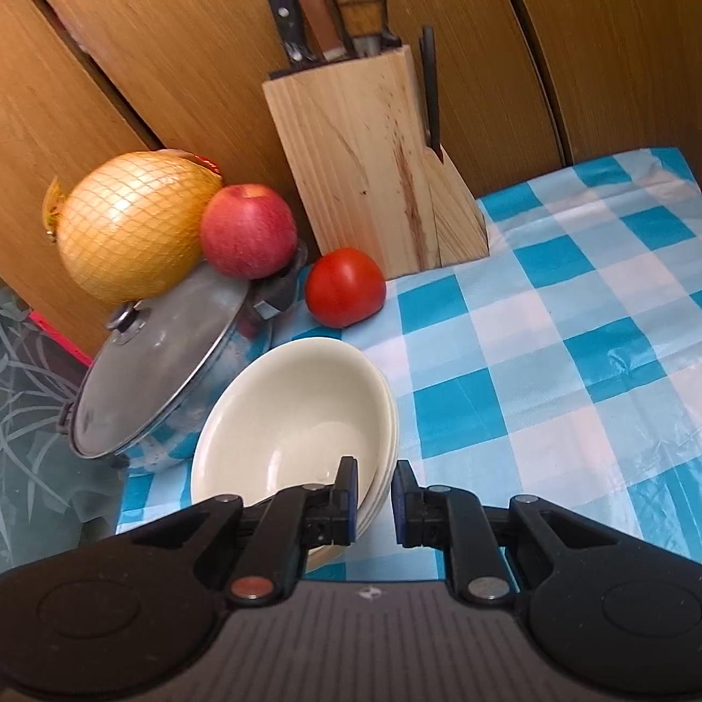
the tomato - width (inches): 3
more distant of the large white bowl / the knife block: knife block
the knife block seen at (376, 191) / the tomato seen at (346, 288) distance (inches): 3
